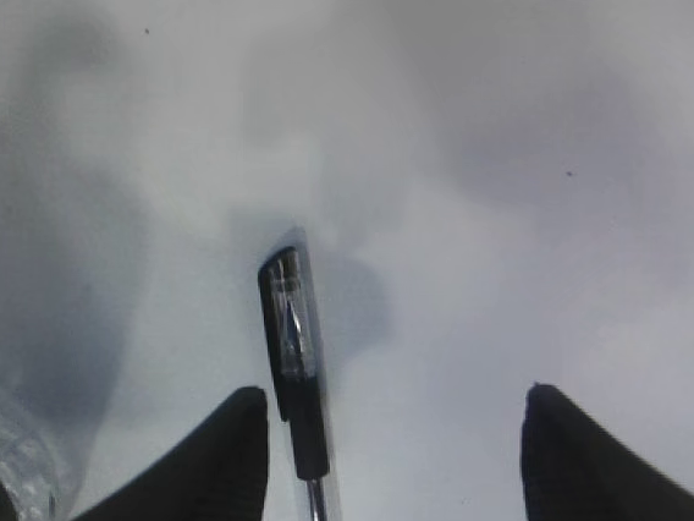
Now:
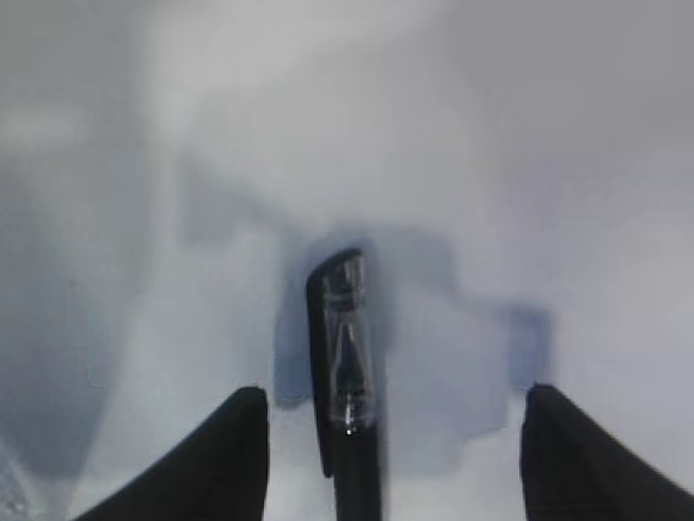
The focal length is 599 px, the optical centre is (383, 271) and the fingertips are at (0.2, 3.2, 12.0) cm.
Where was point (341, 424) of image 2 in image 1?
[291, 375]
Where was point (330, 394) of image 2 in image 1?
[281, 354]
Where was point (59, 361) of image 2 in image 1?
[76, 349]
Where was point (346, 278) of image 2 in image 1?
[285, 267]
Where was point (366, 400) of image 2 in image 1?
[308, 358]
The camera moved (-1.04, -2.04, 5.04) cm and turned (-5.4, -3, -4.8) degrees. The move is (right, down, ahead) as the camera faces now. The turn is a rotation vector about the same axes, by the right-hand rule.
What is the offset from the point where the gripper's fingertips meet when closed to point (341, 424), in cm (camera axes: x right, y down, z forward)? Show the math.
In image 1: (291, 375)
Lens distortion: small
Corrected for the turn = (291, 375) rotated by (5.4, 3, 4.8) degrees = (318, 311)
Parallax in y = 311 - 424 = -113 px
Pixels from centre = 311 - 271 = 40 px
Depth = (focal length * move down - pixels from centre * move ahead) / parallax = (599 * (-2.04) - 40 * 5.04) / (-113) = (-1221.96 - 201.6) / (-113) = -1423.56 / (-113) = 12.6 cm
Right of the camera = (x - centre x) * depth / focal length = (341 - 383) * 12.6 / 599 = -0.9 cm
Down from the camera = (y - centre y) * depth / focal length = (424 - 271) * 12.6 / 599 = 3.2 cm
From the fingertips = (right, down, depth) - fingertips = (-0.9, 3.2, 12.6) - (0.2, 3.2, 12.0) = (-1.1, 0.0, 0.6) cm
Between the fingers? yes
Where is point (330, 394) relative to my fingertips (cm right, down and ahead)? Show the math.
In image 1: (281, 354)
Lens distortion: small
Corrected for the turn = (281, 354) rotated by (5.4, 3, 4.8) degrees = (310, 289)
Parallax in y = 289 - 394 = -105 px
Pixels from centre = 289 - 271 = 18 px
Depth = (focal length * move down - pixels from centre * move ahead) / parallax = (599 * (-2.04) - 18 * 5.04) / (-105) = (-1221.96 - 90.72) / (-105) = -1312.68 / (-105) = 12.5 cm
Right of the camera = (x - centre x) * depth / focal length = (330 - 383) * 12.5 / 599 = -1.1 cm
Down from the camera = (y - centre y) * depth / focal length = (394 - 271) * 12.5 / 599 = 2.6 cm
From the fingertips = (right, down, depth) - fingertips = (-1.1, 2.6, 12.5) - (0.2, 3.2, 12.0) = (-1.3, -0.6, 0.5) cm
Between the fingers? maybe
